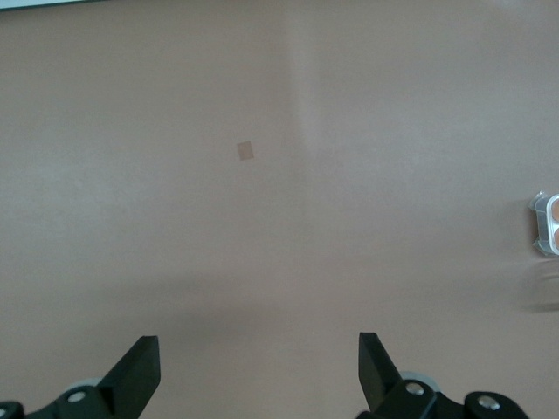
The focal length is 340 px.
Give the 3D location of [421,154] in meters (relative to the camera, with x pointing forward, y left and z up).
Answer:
(0.566, -0.233, 0.099)

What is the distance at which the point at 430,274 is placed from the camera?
0.57 meters

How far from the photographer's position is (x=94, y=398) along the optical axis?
0.10 meters

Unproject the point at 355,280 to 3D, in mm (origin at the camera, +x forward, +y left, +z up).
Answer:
(572, -125, -114)

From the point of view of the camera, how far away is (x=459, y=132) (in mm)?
563

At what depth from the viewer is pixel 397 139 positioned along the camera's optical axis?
56.6 centimetres

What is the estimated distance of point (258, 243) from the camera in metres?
0.57

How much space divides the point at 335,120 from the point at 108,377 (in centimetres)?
52.1

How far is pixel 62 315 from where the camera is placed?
0.58 metres

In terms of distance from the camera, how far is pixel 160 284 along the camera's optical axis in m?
0.58

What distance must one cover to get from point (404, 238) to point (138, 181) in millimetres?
463

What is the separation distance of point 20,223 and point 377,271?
0.62 m

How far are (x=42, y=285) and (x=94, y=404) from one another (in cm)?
60.8

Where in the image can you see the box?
(547, 225)

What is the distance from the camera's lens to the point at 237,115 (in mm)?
570
